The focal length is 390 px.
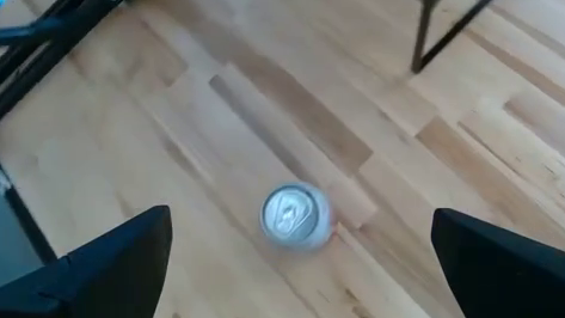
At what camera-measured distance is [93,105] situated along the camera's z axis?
1.873ft

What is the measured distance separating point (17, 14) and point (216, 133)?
0.44m

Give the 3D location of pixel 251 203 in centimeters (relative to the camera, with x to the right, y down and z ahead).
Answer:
(-3.9, 5.6, 48.4)

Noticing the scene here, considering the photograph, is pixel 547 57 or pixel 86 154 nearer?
pixel 547 57

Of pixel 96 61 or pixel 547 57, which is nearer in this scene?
pixel 547 57

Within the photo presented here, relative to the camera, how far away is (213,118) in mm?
521

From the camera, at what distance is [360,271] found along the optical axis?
0.44m

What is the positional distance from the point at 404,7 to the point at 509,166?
0.762 ft

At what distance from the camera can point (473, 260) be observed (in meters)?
0.09

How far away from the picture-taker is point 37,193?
55.9cm

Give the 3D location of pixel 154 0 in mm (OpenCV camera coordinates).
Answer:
(-197, -243, 587)

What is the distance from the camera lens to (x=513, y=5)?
0.46m

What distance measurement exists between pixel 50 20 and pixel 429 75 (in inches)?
21.15

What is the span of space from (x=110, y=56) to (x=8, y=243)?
0.31 m

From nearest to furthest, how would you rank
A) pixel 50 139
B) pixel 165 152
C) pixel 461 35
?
pixel 461 35 → pixel 165 152 → pixel 50 139

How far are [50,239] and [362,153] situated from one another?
445 millimetres

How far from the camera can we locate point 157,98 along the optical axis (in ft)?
1.80

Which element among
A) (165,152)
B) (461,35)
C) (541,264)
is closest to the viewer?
(541,264)

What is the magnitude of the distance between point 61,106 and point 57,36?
0.344 feet

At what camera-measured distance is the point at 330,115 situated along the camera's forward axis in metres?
0.49

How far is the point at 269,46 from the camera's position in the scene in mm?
526

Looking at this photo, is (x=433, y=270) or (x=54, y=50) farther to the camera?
(x=54, y=50)

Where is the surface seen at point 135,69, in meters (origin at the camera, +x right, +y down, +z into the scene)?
(-0.218, -0.132, 0.568)
